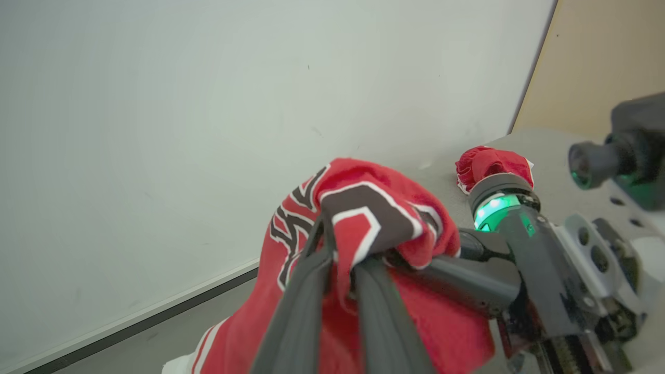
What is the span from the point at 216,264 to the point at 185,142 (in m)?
0.36

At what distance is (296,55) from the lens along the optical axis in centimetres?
59.7

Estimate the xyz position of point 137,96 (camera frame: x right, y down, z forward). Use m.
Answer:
(-0.362, -0.187, 0.457)

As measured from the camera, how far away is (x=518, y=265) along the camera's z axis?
12.8 centimetres

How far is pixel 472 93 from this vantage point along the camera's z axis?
43.49 inches

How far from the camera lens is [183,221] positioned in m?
0.61

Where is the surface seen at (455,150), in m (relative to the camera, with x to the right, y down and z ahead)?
(0.607, -0.233, 1.250)

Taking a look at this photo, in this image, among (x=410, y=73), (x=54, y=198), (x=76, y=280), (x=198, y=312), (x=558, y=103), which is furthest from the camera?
(x=558, y=103)

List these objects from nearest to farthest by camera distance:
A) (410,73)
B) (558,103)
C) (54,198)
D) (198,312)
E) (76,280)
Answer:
(54,198), (76,280), (198,312), (410,73), (558,103)

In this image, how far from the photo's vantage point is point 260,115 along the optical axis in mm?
609

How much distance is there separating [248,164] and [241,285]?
0.40m

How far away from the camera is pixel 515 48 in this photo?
3.758 ft

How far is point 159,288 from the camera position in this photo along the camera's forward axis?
25.74 inches

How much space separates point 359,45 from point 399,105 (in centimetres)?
26.7

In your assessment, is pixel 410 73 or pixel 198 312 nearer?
pixel 198 312

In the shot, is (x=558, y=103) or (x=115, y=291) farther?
(x=558, y=103)

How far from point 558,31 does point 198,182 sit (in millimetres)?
1688

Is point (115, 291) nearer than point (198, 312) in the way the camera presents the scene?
Yes

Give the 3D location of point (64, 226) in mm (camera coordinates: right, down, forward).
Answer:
(-530, 57, 474)

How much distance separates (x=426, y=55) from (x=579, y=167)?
2.959 feet

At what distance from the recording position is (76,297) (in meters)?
0.54

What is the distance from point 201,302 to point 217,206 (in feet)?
1.04

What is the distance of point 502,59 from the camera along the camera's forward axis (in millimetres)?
1127
